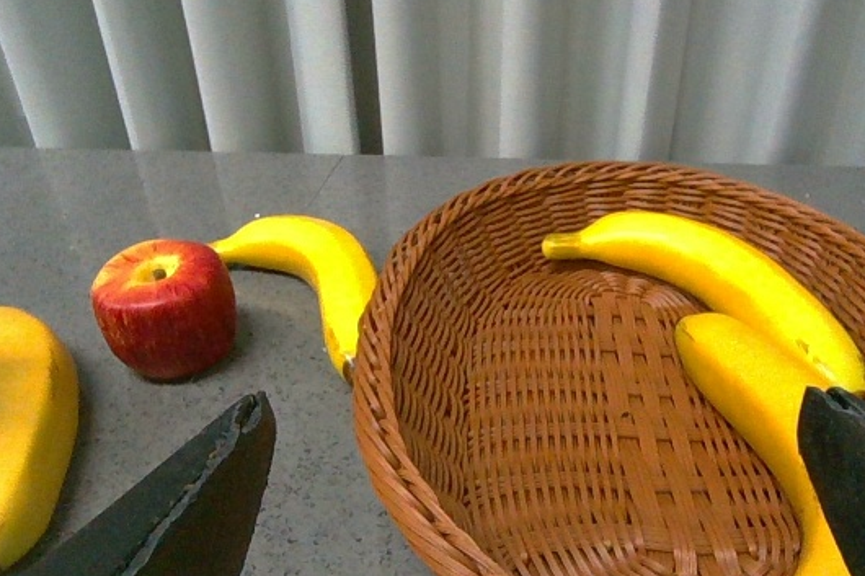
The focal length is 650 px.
### If the apple were moved halfway toward the banana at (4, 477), would it then be left of the banana in the camera's view?
No

### Tap the banana on its left side, camera view. Does the banana end up farther or closer, relative to the apple?
Closer

